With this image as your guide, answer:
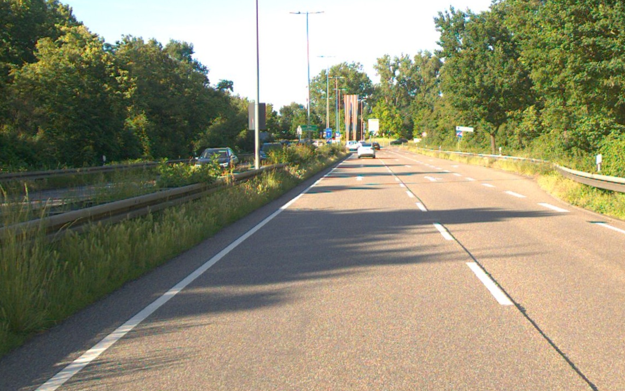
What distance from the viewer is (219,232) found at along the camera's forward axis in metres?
15.6

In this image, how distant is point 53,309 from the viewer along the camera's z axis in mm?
7918

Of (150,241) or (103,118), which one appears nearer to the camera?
(150,241)

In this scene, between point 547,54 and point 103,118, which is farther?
point 103,118

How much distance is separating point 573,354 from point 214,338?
2760mm

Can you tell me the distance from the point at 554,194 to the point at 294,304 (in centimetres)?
1925

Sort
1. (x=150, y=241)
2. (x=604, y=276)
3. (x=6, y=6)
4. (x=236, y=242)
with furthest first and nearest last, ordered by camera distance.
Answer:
(x=6, y=6) → (x=236, y=242) → (x=150, y=241) → (x=604, y=276)

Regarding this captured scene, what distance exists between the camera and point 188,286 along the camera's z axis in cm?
981

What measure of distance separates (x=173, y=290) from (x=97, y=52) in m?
52.1

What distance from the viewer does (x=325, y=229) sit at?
15952 millimetres

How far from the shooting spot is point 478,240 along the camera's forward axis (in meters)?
14.0

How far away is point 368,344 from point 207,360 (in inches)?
48.5

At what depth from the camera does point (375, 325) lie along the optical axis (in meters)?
7.50

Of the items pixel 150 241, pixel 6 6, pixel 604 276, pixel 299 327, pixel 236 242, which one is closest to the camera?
pixel 299 327

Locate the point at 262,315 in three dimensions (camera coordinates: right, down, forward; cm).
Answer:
(-44, 102, 810)

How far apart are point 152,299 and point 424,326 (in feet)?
9.39

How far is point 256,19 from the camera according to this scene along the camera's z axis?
31094 mm

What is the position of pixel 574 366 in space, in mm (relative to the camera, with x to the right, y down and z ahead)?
(1802, 1128, 6028)

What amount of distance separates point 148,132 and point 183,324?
209 ft

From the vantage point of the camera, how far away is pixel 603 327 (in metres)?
7.33

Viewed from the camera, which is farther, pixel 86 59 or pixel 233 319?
pixel 86 59

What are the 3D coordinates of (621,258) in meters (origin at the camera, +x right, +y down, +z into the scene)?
(4.14, 0.82, 11.60)

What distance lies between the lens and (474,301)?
28.2 ft
